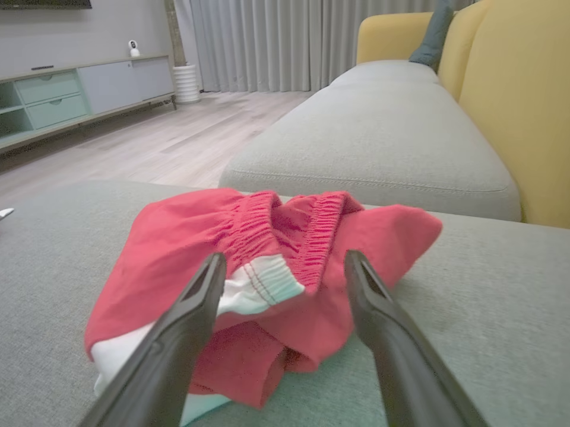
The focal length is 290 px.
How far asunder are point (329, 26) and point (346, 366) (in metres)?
3.725

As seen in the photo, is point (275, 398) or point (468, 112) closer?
point (275, 398)

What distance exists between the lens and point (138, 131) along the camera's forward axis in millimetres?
2359

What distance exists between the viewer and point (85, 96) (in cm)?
211.5

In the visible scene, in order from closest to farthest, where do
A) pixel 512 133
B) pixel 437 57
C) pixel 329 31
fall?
pixel 512 133 → pixel 437 57 → pixel 329 31

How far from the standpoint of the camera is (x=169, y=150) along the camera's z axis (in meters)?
1.863

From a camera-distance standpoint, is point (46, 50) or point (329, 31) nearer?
point (46, 50)

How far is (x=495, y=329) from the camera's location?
0.584 ft

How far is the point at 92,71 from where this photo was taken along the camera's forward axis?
2.145 m

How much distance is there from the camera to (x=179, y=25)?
328.1 centimetres

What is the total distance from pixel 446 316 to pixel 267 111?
2.710 meters

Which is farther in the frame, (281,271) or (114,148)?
(114,148)

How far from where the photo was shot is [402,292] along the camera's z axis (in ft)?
0.692

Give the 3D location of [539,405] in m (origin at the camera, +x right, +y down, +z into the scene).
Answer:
(0.130, 0.098, 0.138)

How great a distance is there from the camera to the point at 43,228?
342 mm

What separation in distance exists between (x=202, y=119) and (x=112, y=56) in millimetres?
1025

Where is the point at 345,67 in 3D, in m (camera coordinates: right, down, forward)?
(0.668, -1.607, 3.358)

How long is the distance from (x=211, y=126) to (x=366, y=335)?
2439 mm

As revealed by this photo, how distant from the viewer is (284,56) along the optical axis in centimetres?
350.3

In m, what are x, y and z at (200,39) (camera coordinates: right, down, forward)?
(-1.033, -2.134, 3.721)

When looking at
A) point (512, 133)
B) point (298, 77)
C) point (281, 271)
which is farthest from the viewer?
point (298, 77)

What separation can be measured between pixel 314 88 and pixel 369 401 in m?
3.757

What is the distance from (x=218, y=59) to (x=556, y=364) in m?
4.233
